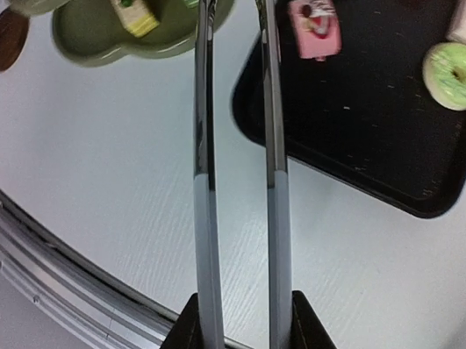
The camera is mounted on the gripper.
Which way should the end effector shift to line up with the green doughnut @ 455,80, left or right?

right

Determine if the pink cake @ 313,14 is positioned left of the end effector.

no

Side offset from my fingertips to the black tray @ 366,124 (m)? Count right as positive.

+0.115

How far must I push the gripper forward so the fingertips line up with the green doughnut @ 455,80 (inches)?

7.0

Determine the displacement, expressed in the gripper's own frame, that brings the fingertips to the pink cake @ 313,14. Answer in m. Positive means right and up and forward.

+0.056, +0.090, +0.198

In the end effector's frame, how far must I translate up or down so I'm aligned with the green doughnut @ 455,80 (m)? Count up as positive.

+0.046

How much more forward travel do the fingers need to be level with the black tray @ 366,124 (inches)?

7.8

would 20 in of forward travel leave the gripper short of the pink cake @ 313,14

no

